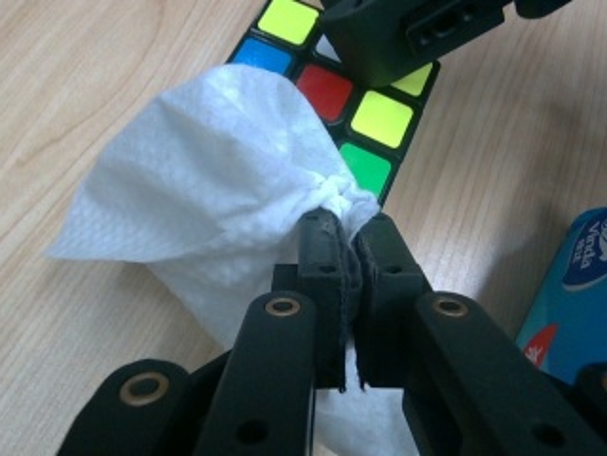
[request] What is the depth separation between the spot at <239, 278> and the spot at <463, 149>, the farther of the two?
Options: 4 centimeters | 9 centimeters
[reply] 9 centimeters
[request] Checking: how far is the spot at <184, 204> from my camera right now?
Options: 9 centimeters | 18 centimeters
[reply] 9 centimeters
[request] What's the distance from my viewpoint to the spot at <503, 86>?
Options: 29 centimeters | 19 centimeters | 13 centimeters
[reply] 19 centimeters
